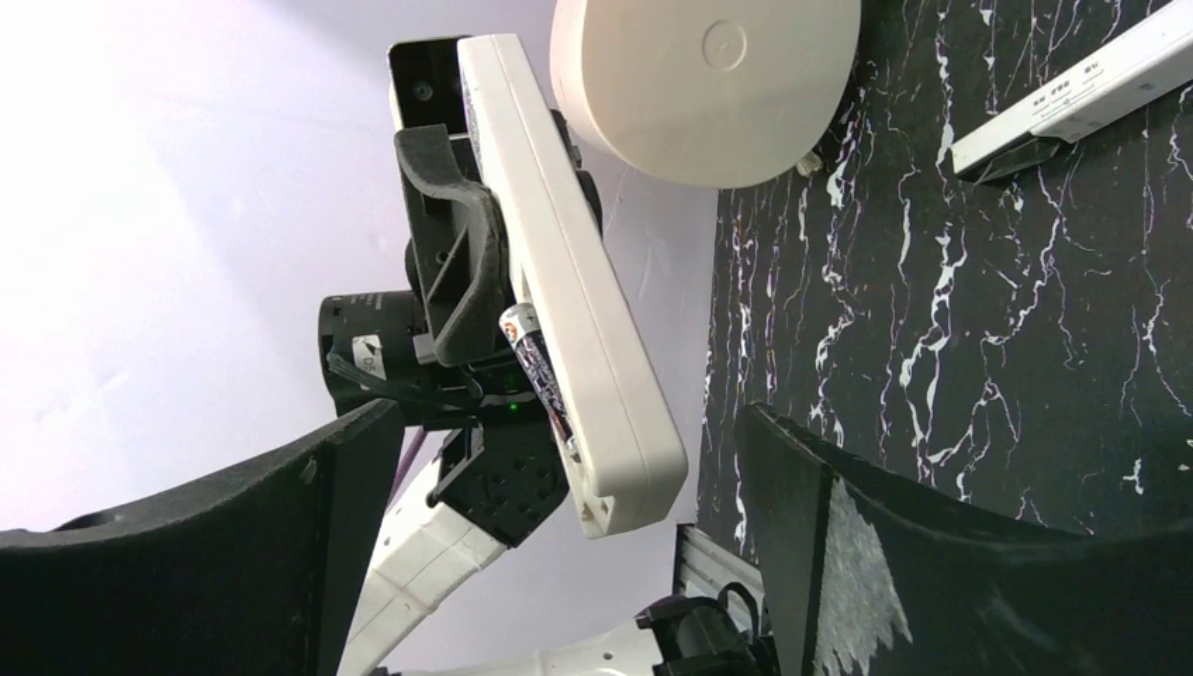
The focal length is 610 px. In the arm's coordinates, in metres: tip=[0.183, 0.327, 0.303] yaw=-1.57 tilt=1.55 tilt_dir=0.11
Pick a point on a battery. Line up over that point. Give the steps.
Battery: pixel (519, 317)
Where the gripper would land: right of the picture
Offset right in the picture ≈ 0.013 m, ignoring height (the point only appears left of the landing spot because of the viewpoint)
Offset up in the picture ≈ 0.019 m
Picture right, in the arm's axes = (cos(yaw), sin(yaw)) = (cos(-1.57), sin(-1.57)) = (0.001, -1.000)
Picture up, in the arm's axes = (-sin(yaw), cos(yaw)) = (1.000, 0.001)
Move = offset right × picture right + offset up × picture up = 0.013 × (0.001, -1.000) + 0.019 × (1.000, 0.001) = (0.019, -0.013) m
Target = tip + move = (0.183, 0.327) + (0.019, -0.013) = (0.202, 0.314) m
Distance to move = √(0.019² + (-0.013)²) = 0.023 m
Lined up already (within 0.02 m)? 0.023 ≥ 0.02, so no
